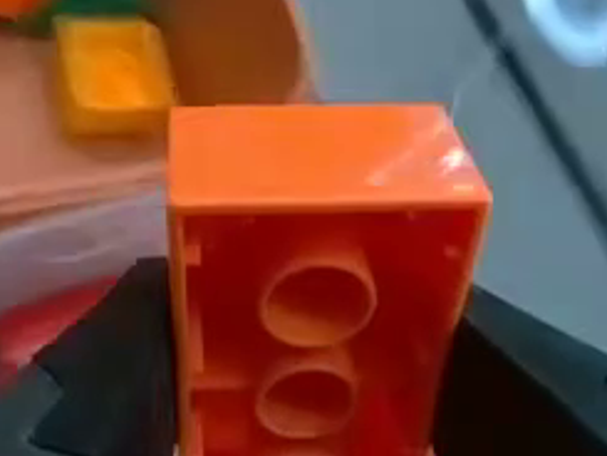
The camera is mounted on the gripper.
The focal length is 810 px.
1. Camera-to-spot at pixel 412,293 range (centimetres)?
8.7
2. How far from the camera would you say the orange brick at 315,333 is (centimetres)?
8.8
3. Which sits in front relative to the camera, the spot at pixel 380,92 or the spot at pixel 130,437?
spot at pixel 130,437
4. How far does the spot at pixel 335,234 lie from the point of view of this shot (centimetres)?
8.1
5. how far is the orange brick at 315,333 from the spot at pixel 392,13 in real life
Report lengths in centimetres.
155.4
